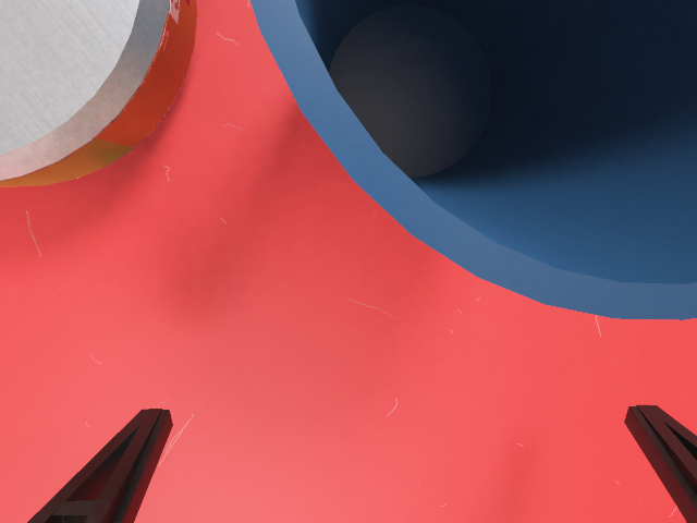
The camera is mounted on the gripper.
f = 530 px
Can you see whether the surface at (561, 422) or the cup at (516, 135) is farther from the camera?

the surface at (561, 422)

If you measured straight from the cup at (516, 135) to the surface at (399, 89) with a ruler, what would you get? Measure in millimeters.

34 mm

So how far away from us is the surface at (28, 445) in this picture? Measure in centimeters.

14 cm

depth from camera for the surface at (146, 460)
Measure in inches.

4 in

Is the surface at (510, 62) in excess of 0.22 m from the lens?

nope

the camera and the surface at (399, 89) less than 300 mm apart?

yep

